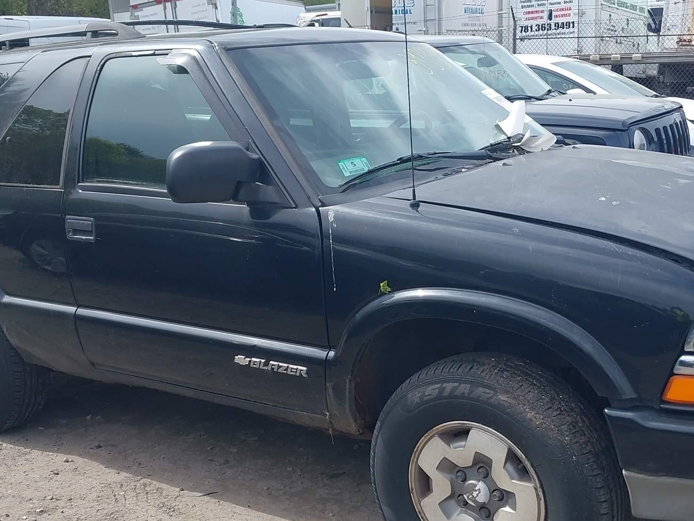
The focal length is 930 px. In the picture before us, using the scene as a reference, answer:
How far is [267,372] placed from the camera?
3.50m

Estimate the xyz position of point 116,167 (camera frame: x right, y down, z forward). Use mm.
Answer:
(-961, -384, 3916)

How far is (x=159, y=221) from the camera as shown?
372 cm

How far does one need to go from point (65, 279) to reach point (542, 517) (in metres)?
2.30

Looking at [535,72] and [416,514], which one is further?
[535,72]

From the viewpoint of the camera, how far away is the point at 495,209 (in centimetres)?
310

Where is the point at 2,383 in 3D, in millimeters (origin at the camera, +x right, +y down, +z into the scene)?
(-1687, 601, 4548)

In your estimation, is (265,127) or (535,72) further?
(535,72)

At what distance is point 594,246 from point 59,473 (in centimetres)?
272

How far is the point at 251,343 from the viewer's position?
353cm

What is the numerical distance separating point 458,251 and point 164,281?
1321 millimetres

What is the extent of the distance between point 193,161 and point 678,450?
1.82 metres

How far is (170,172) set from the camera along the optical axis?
3251mm

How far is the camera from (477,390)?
2926 millimetres

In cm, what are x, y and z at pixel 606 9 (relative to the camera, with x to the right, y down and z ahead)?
(567, -546, 2069)

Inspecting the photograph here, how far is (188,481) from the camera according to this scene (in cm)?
411

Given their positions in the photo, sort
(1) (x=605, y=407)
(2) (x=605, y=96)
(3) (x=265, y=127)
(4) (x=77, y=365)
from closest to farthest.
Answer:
1. (1) (x=605, y=407)
2. (3) (x=265, y=127)
3. (4) (x=77, y=365)
4. (2) (x=605, y=96)

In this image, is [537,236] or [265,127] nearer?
[537,236]

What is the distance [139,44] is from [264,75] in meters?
0.71

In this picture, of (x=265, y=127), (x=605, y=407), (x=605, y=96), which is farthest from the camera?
(x=605, y=96)

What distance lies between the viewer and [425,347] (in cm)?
335

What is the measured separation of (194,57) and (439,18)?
18.5m

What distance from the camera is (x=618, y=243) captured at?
2.84 m
